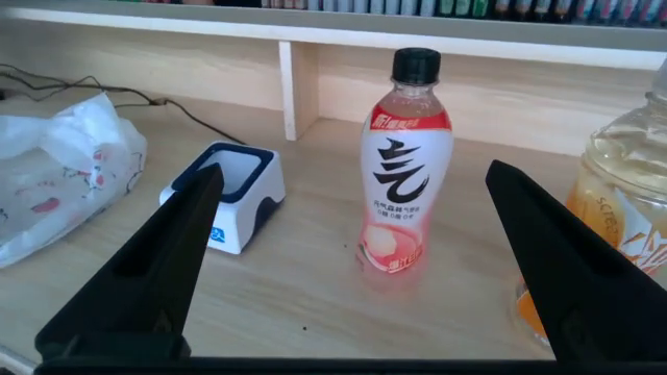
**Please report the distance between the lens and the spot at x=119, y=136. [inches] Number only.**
17.9

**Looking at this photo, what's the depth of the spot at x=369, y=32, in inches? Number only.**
17.8

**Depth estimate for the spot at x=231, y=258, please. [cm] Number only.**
34.8

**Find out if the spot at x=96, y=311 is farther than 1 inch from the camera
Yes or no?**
Yes

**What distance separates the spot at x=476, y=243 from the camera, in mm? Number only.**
365

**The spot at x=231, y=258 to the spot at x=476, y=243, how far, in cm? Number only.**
26.0

